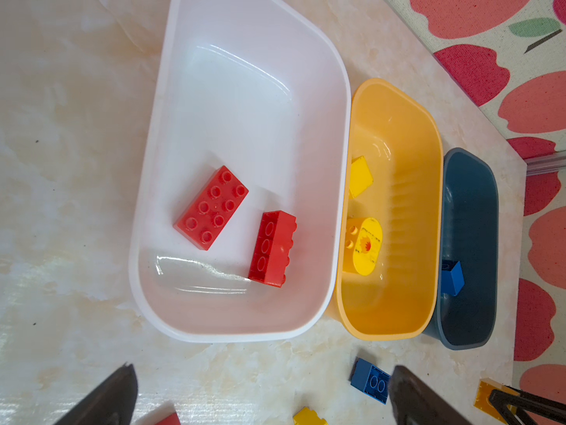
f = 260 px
With the blue lego at x=370, y=380 and the white plastic tub at x=253, y=99 compared, the object at the smaller distance from the fingertips is the white plastic tub.
between the long red studded plastic brick at x=206, y=216 and the blue brick at x=450, y=278, the one farther from the fingertips is the blue brick.
